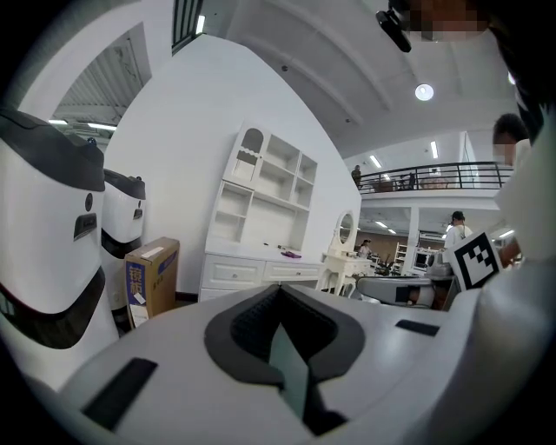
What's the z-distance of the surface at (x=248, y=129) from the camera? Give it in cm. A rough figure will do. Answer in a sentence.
The surface at (x=248, y=129) has a depth from the camera of 106 centimeters.

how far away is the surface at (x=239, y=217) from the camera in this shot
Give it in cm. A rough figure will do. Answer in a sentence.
The estimated depth of the surface at (x=239, y=217) from the camera is 132 centimeters.

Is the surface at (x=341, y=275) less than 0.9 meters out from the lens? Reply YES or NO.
NO

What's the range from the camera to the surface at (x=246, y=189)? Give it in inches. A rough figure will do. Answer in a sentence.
The camera is separated from the surface at (x=246, y=189) by 44 inches.

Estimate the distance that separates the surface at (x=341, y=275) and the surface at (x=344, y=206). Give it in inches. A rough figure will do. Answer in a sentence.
The distance separating the surface at (x=341, y=275) and the surface at (x=344, y=206) is roughly 49 inches.

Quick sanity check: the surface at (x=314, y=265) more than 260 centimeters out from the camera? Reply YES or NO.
NO

